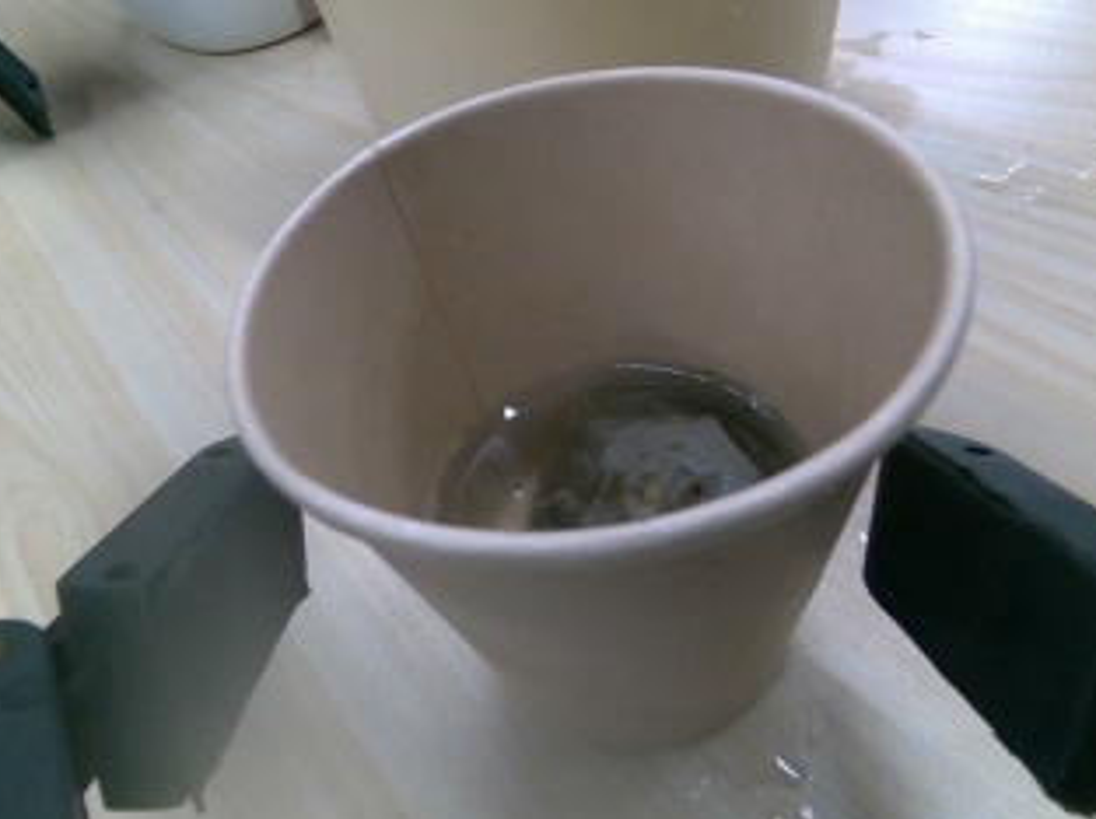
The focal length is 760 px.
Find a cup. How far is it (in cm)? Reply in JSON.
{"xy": [432, 50], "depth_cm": 18.3}
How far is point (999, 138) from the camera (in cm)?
20.3
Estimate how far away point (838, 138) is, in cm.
8.6
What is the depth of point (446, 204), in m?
0.107
